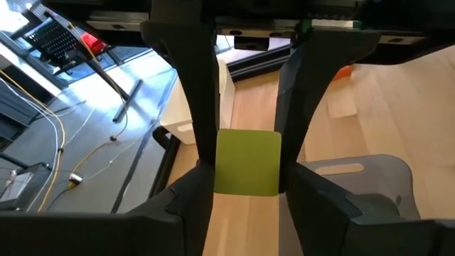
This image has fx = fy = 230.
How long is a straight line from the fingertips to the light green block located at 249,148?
1.0 cm away.

